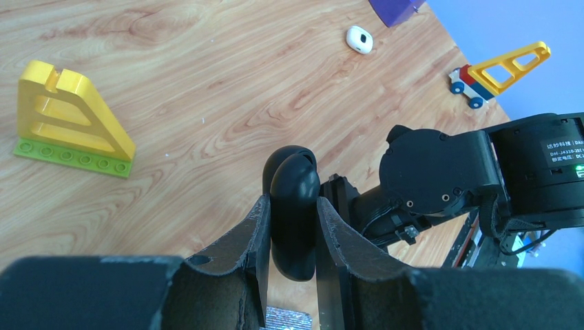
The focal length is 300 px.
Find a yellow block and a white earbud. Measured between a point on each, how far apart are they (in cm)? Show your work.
Yellow block: pixel (518, 70), depth ≈ 58.6 cm
White earbud: pixel (359, 39), depth ≈ 54.1 cm
Gap across the image ≈ 32.8 cm
Depth gap = 58.6 - 54.1 = 4.5 cm
Total distance = √(gap across the image² + depth gap²) = √(32.8² + 4.5²) = 33.1 cm
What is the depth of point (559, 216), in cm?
20.5
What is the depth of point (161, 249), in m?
0.313
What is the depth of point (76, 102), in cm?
20.8
